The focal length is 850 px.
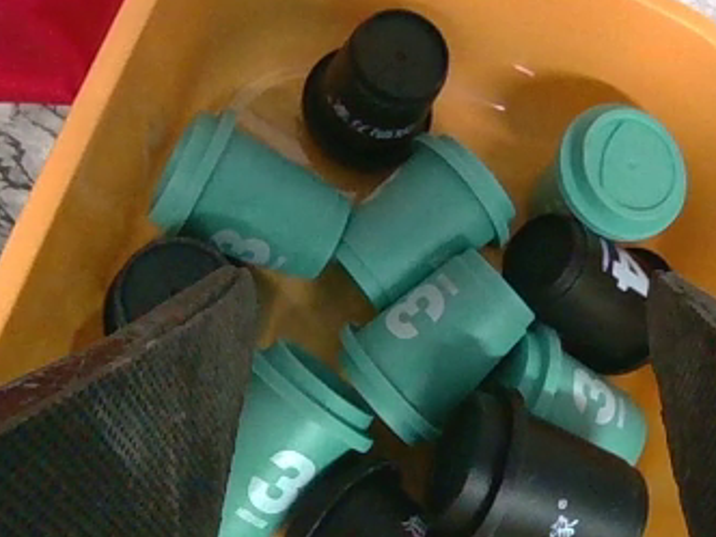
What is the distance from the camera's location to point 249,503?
192mm

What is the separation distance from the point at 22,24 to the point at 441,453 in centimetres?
15.0

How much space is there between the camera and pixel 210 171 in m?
0.194

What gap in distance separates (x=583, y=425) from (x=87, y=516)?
5.55 inches

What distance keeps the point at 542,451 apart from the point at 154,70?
0.116m

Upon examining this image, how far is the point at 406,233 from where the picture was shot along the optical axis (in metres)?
0.207

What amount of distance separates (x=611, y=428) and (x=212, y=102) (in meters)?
0.133

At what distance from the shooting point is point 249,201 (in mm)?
200

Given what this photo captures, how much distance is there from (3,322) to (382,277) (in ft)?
0.280

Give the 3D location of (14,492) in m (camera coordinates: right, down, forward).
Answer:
(-0.029, 0.019, 0.077)

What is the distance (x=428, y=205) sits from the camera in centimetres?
20.7

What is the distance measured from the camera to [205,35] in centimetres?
20.9

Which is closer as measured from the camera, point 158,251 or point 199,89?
point 158,251

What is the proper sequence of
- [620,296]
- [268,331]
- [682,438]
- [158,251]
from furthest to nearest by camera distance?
[268,331], [620,296], [158,251], [682,438]

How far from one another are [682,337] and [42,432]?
0.289 feet

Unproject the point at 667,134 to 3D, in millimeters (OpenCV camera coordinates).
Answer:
(81, -35, 210)

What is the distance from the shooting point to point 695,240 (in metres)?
0.224

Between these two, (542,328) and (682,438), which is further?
(542,328)

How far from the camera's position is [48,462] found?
0.272 feet

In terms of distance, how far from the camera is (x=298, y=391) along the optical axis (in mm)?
193

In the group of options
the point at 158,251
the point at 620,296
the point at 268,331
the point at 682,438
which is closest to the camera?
the point at 682,438

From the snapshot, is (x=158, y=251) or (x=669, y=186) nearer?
(x=158, y=251)

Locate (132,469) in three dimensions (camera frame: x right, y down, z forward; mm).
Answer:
(-25, 22, 102)
